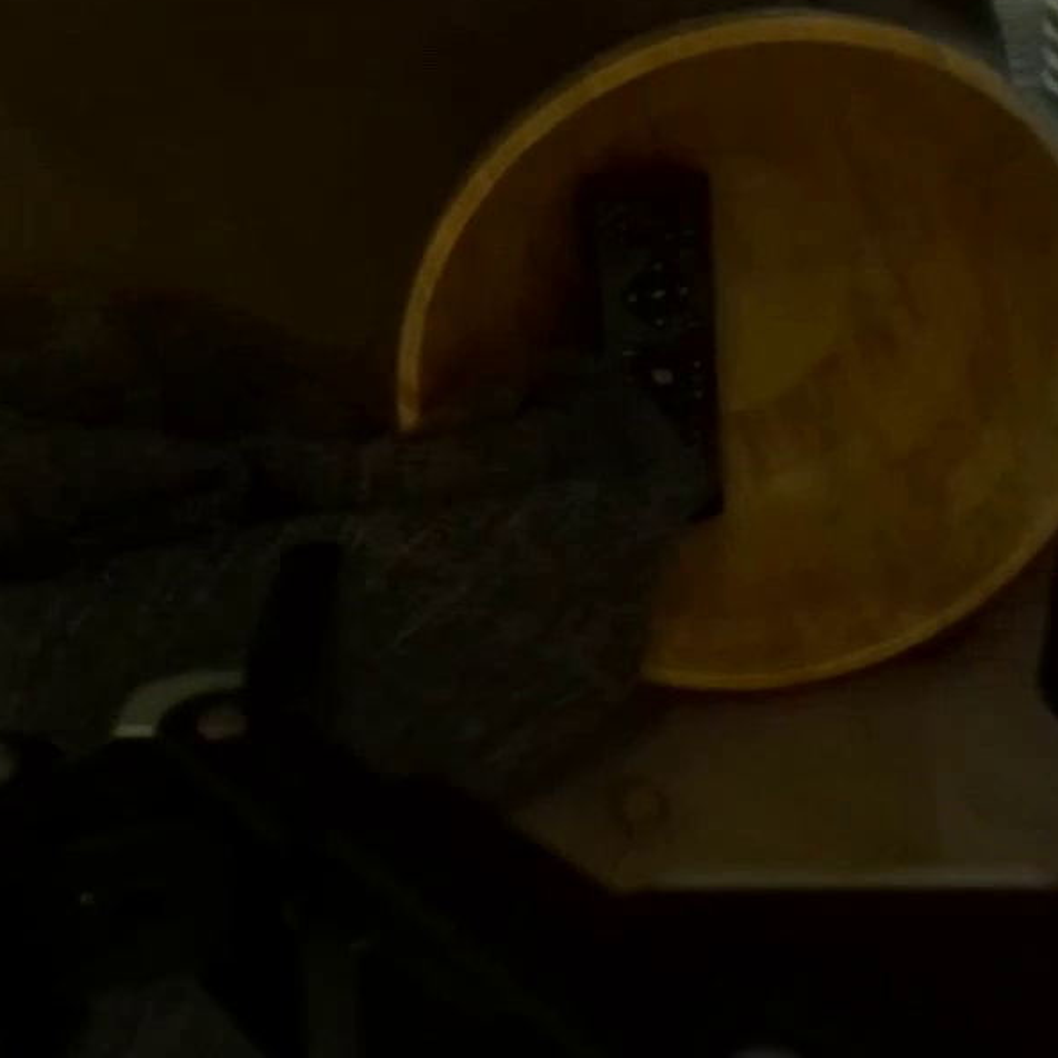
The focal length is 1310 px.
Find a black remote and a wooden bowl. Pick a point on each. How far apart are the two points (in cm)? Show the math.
Black remote: at (644, 198), depth ≈ 55.8 cm
Wooden bowl: at (916, 239), depth ≈ 57.2 cm
Gap across the image ≈ 12.1 cm
Depth gap = 57.2 - 55.8 = 1.4 cm
Straight-line distance = √(gap across the image² + depth gap²) = √(12.1² + 1.4²) = 12.2 cm
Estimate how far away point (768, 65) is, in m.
0.511
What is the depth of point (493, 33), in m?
0.577
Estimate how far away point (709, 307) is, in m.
0.570
